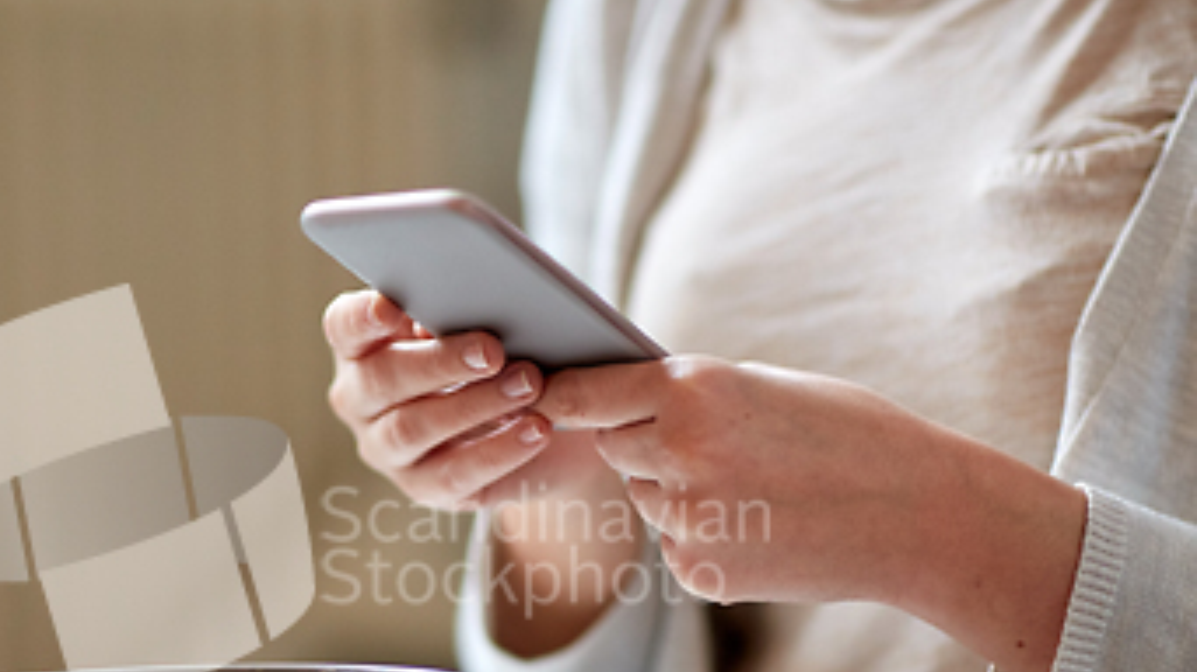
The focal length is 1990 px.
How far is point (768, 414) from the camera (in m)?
0.653
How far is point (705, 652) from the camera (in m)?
0.914
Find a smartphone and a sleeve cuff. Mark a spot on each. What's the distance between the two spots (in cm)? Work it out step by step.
Smartphone: pixel (474, 278), depth ≈ 58.9 cm
Sleeve cuff: pixel (1072, 670), depth ≈ 67.0 cm
Offset in the image plane ≈ 24.1 cm
Depth offset = 67.0 - 58.9 = 8.1 cm
Straight-line distance = √(offset in the image plane² + depth offset²) = √(24.1² + 8.1²) = 25.4 cm
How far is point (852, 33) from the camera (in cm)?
91.5
